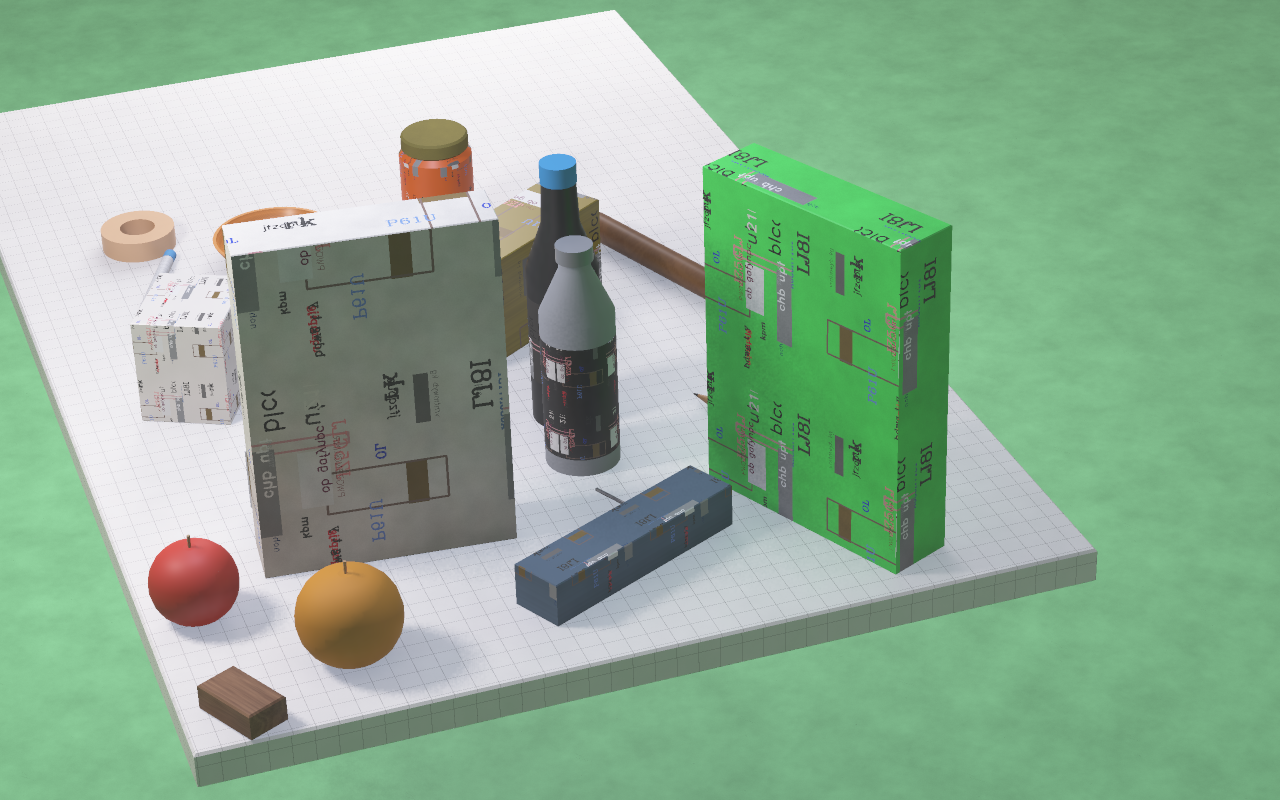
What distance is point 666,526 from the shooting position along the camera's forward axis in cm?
238.5

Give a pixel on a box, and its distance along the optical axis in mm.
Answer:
(828,353), 2339 mm

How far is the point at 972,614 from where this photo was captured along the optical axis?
3.413 metres

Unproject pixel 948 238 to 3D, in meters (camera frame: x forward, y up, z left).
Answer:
(2.272, 0.117, -0.224)

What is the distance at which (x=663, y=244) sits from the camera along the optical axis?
2856 millimetres

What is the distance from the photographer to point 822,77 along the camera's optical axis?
15.184 feet

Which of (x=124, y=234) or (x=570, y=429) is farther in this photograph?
(x=124, y=234)

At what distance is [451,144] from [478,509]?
0.498 m

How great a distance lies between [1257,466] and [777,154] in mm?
1447

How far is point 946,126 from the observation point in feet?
14.672

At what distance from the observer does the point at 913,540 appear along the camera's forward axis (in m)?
2.378

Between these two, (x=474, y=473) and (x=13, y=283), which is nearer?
(x=474, y=473)

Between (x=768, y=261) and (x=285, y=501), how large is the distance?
408 millimetres

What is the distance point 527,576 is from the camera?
2334 millimetres

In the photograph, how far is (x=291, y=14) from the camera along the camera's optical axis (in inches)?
192.41

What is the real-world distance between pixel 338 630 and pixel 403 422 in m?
0.190

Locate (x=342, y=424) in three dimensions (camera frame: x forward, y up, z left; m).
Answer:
(2.349, -0.018, 0.223)

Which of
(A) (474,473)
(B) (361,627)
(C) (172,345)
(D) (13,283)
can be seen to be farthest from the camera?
(D) (13,283)
